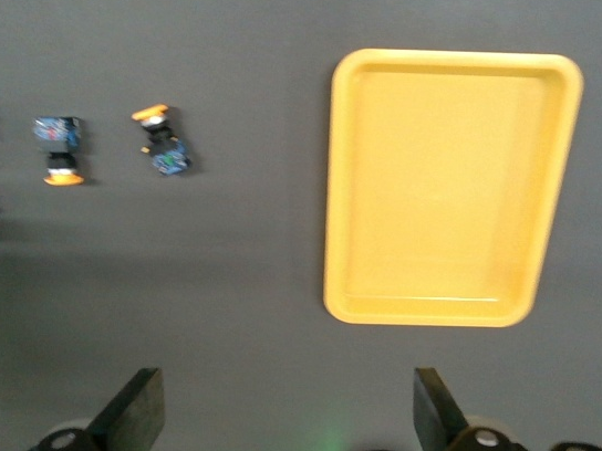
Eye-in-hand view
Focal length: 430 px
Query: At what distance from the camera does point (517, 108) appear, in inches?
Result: Around 19.1 inches
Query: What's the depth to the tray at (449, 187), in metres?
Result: Around 0.519 metres
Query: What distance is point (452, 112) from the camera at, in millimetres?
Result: Around 489 millimetres
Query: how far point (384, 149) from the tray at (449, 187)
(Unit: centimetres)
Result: Around 9.4 centimetres
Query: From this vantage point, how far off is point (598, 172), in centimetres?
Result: Around 50.7 centimetres
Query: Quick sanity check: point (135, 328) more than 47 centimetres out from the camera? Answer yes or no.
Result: Yes
